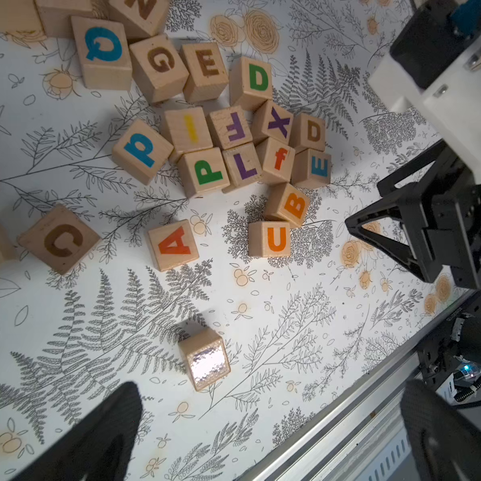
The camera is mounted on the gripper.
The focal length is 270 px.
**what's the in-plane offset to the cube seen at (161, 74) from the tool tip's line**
8 cm left; 10 cm up

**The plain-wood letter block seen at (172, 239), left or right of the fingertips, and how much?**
7 cm left

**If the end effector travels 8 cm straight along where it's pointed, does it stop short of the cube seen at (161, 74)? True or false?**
True

